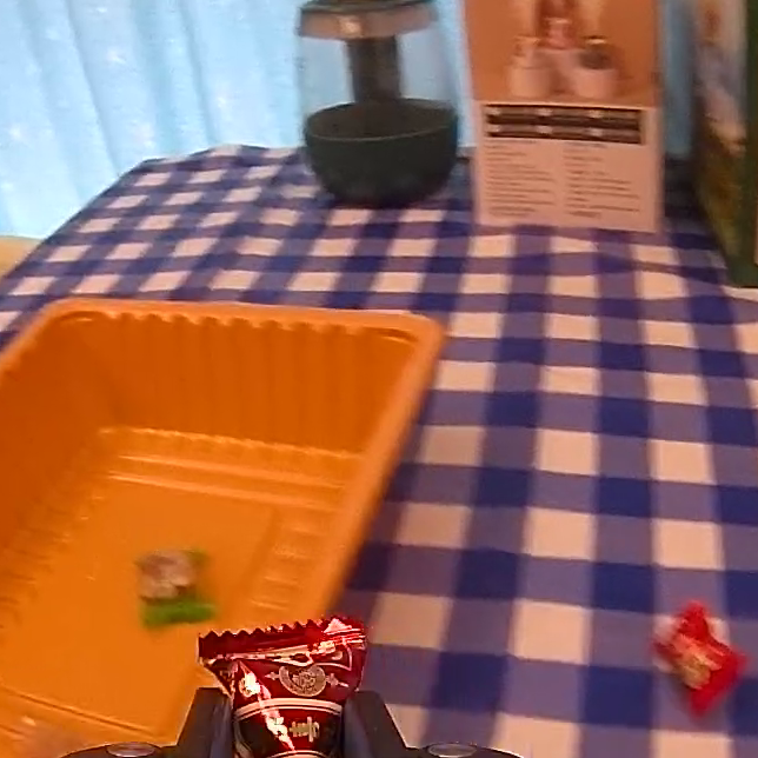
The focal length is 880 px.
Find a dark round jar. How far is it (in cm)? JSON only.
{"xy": [380, 100], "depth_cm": 63.4}
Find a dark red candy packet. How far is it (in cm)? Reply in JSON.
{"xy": [290, 724], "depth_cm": 13.7}
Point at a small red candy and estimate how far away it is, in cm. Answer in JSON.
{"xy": [698, 659], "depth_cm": 28.3}
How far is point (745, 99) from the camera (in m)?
0.41
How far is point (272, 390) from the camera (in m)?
0.43
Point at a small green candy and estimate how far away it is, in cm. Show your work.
Pixel: (172, 589)
Opposite edges: (167, 548), (180, 624)
Apparent size = √((180 - 167)² + (624 - 548)²) = 77 px
Real size ≈ 3.3 cm
Depth = focal length × real size / apparent size = 880 × 3.3 / 77 = 37.7 cm
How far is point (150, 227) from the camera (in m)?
0.69
